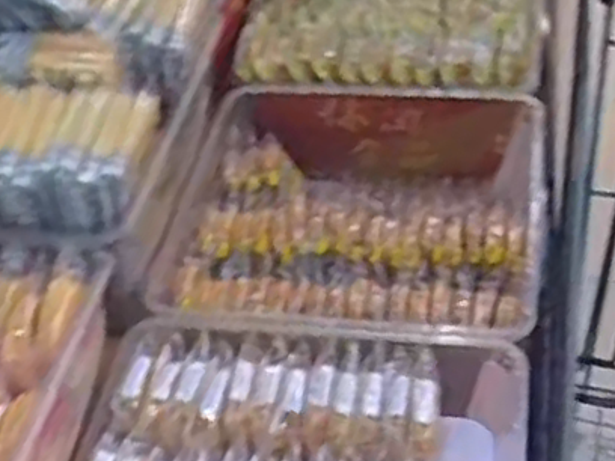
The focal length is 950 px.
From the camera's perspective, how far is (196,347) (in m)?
0.708

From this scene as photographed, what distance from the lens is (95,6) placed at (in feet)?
2.644

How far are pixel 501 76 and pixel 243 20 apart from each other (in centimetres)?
26.5

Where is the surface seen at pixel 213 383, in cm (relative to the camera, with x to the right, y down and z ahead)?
(-6.9, 11.3, 69.1)

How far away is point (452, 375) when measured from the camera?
0.716 metres

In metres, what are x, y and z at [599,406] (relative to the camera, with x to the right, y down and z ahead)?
(0.348, 0.209, 1.114)

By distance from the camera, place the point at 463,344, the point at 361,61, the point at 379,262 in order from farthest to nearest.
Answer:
1. the point at 361,61
2. the point at 379,262
3. the point at 463,344

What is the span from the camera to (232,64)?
0.949 m

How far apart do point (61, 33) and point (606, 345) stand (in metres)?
0.691

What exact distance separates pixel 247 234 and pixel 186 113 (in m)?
0.113

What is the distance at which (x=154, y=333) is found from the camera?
0.714 metres

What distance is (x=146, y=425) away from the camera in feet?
2.187

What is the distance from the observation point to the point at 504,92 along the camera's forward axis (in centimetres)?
91.6

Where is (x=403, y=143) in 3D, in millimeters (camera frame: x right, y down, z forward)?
(99, -88, 989)

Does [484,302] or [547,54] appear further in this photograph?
[547,54]

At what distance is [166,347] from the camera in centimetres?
71.1

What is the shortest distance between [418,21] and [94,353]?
0.487 meters

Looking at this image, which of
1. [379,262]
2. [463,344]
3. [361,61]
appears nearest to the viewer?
[463,344]

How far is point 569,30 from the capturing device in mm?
961

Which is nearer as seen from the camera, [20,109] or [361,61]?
[20,109]

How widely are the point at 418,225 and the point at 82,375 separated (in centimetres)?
31.2

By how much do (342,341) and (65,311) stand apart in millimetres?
199
